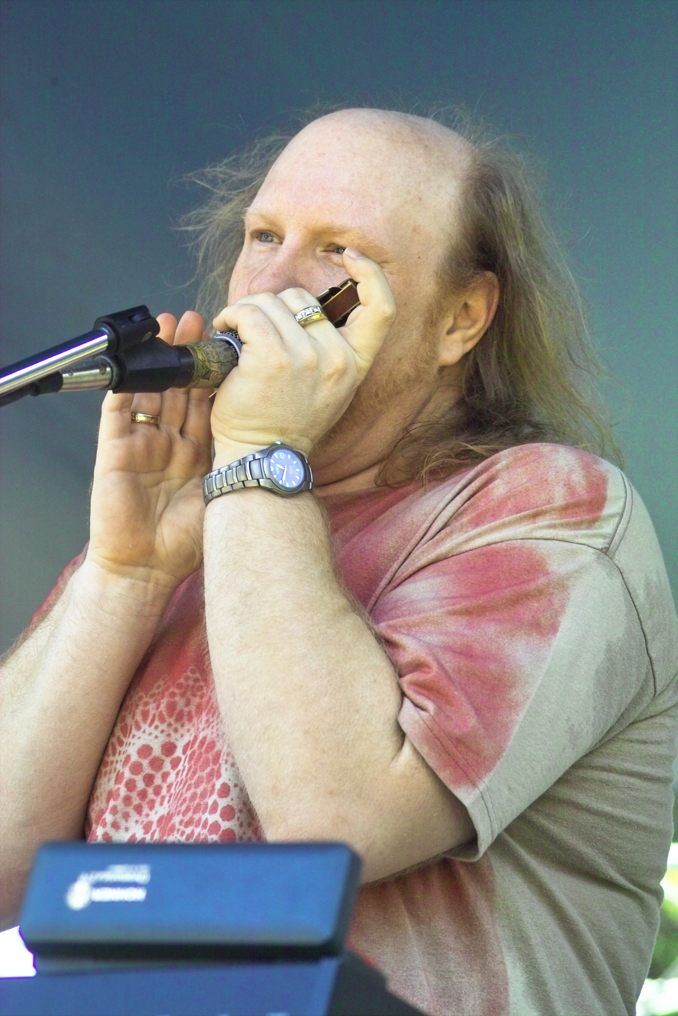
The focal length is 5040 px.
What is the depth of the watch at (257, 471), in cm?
348.0
